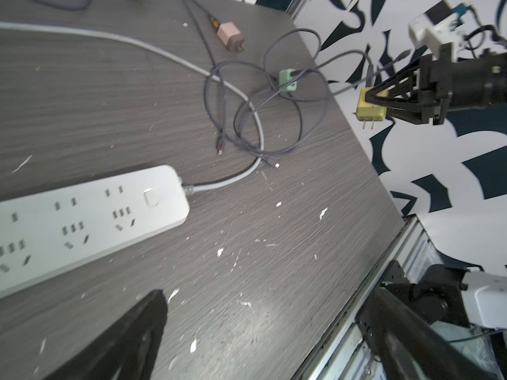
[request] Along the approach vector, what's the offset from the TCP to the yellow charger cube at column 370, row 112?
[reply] Along the gripper's pointing direction, the yellow charger cube at column 370, row 112 lies ahead of the fingertips by 0.286 metres.
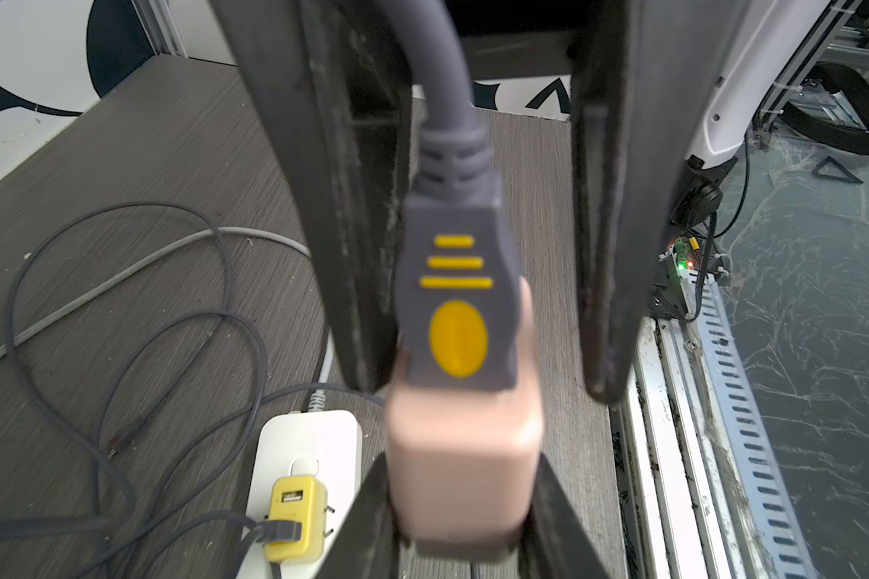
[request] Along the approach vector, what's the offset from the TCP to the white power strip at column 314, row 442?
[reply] Along the gripper's pointing direction, the white power strip at column 314, row 442 lies ahead of the fingertips by 0.146 metres.
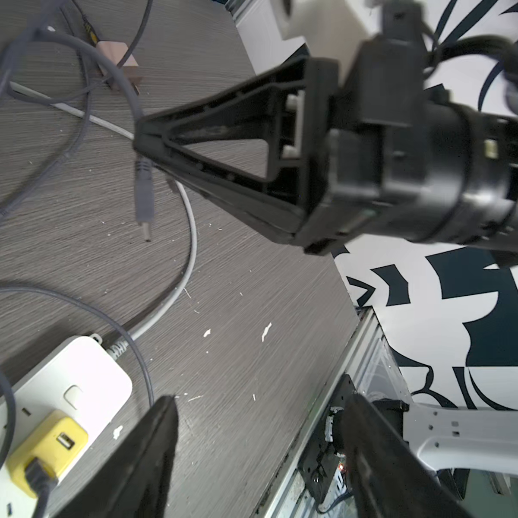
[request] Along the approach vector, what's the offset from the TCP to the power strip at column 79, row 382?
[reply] Along the gripper's pointing direction, the power strip at column 79, row 382 lies ahead of the fingertips by 0.110 metres.
